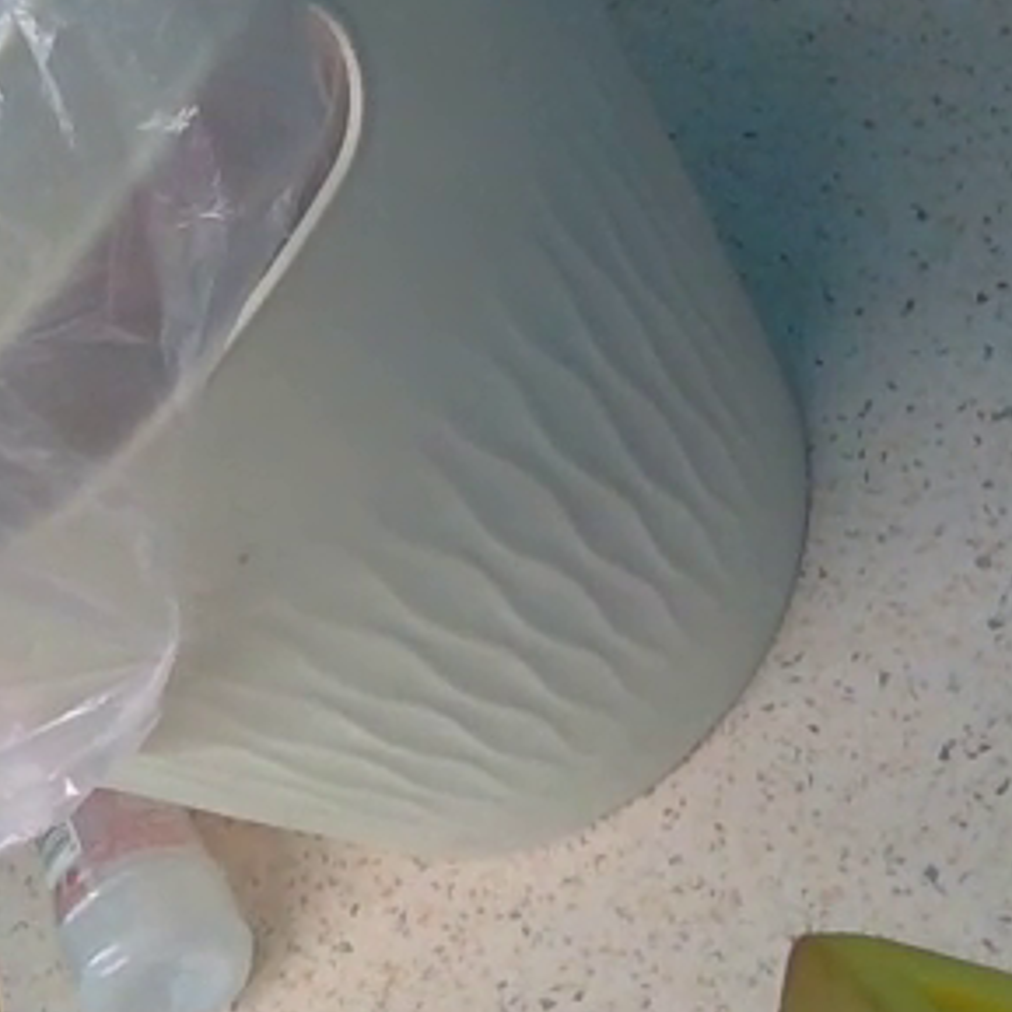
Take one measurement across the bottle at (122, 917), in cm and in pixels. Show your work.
Real span ~ 5.0 cm
Edges: (62, 936), (226, 885)
Span in pixels = sqrt((226 - 62)**2 + (936 - 885)**2) = 172 px
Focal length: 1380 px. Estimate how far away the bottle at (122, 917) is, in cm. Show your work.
Distance from the camera = focal length * real span / span in pixels = 1380 * 5.0 / 172 = 40.1 cm
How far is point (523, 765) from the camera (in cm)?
33.7
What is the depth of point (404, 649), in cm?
27.2
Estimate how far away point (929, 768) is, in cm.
35.3
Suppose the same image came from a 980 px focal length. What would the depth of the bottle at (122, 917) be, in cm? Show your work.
Distance from the camera = focal length * real span / span in pixels = 980 * 5.0 / 172 = 28.5 cm
